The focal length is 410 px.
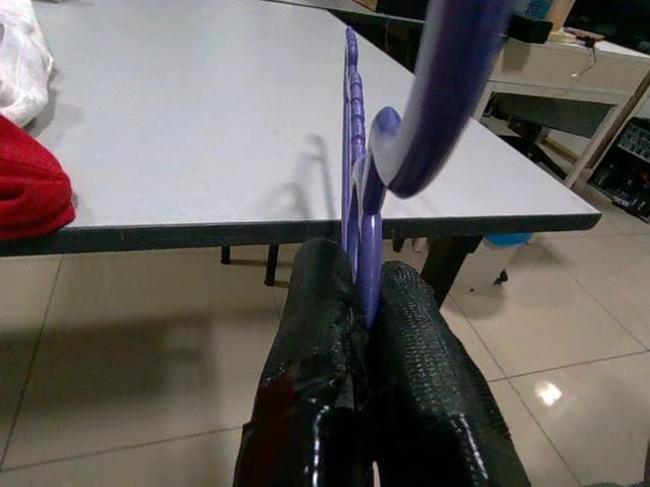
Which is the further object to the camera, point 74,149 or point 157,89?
point 157,89

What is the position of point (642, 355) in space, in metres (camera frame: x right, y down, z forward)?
(0.925, 0.328, 1.178)

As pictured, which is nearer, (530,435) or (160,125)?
(160,125)

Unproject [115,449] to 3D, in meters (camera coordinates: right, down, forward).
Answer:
(-0.399, 0.397, 0.780)

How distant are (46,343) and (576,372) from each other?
4.328 feet

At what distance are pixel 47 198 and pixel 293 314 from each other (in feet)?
0.595

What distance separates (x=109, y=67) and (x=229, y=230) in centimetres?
25.2

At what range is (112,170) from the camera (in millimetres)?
247

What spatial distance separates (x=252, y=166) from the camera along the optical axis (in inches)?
10.83

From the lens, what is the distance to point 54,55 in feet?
1.225

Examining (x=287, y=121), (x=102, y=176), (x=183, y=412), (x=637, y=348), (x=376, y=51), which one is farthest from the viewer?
(x=637, y=348)

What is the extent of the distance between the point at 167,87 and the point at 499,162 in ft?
0.984

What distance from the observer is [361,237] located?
0.082 metres

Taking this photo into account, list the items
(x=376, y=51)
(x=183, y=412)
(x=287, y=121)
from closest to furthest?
(x=287, y=121) < (x=376, y=51) < (x=183, y=412)

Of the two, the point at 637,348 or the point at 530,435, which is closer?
the point at 530,435

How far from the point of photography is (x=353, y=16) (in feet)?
2.792

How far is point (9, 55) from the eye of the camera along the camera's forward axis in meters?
0.257

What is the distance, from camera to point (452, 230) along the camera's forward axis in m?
0.282

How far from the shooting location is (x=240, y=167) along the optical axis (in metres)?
0.272

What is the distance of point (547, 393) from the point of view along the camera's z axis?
1.027m

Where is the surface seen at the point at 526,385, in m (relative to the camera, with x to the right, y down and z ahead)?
(0.517, 0.364, 1.036)

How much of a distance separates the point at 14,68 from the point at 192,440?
749mm

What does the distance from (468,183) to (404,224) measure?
0.086m
